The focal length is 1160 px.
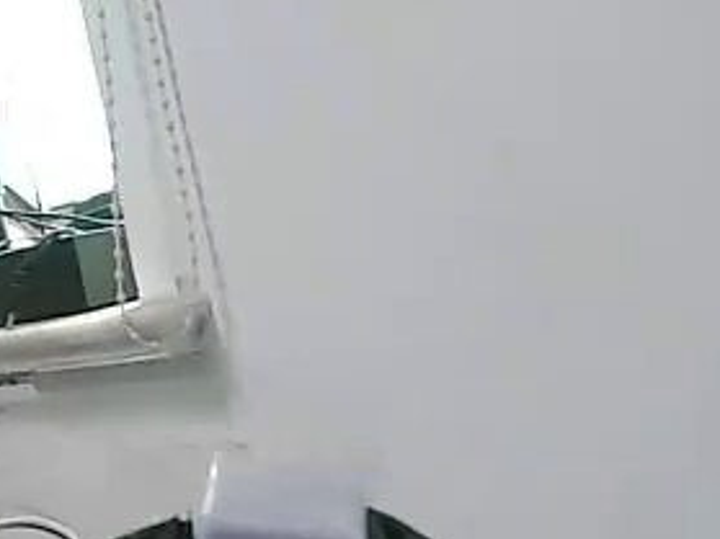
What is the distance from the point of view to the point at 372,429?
1.851 ft

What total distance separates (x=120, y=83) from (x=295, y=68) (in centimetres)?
13.2

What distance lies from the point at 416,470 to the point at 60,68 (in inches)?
25.04

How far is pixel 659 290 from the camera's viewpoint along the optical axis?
1.492 ft

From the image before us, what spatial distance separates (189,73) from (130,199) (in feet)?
0.285

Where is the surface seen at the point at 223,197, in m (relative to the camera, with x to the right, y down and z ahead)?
(-0.072, -0.038, 0.610)

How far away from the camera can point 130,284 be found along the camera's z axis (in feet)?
2.189

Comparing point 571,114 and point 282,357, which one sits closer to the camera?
point 571,114

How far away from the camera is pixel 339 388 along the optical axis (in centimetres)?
57.5

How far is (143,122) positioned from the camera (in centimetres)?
63.9

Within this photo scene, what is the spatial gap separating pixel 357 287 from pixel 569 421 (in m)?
0.125

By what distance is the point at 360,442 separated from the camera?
1.873ft

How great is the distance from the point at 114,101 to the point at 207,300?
0.413 feet

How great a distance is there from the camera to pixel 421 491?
0.550 meters

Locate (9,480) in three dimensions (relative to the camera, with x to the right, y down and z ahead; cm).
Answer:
(-24.3, 14.7, 79.8)

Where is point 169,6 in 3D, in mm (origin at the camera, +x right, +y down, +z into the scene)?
(-101, -139, 618)

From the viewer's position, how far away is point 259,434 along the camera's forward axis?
618 mm

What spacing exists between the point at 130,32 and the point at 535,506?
336 mm

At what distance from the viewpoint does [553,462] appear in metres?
0.499
